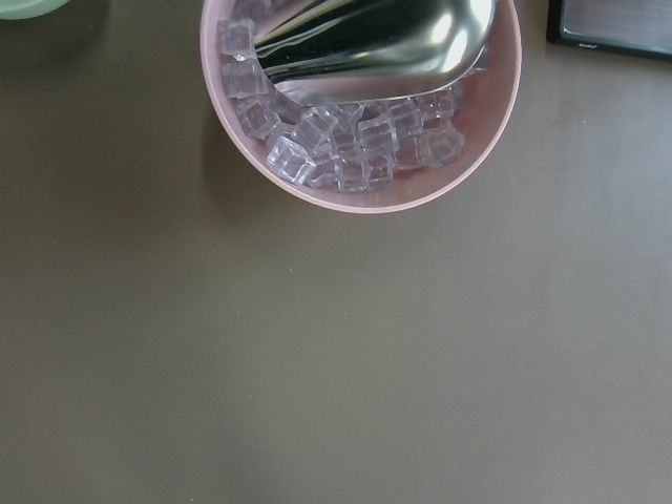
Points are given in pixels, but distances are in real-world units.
1. What's the distance between the spot at (635, 407) and the spot at (95, 89)?
537 mm
2. Judging from the image, how far is the spot at (392, 413) from the spot at (473, 180)?
209 mm
3. Camera-to-spot at (392, 413) range?
412 mm
4. Which is closest to the camera between the spot at (635, 407) and the spot at (95, 89)?
the spot at (95, 89)
5. From where this photo was taken, how far away is the spot at (436, 219)?
407 mm
6. What's the depth of the spot at (473, 180) in this frame?
410 mm
7. What depth does the camera see the spot at (170, 375) at?
378 mm
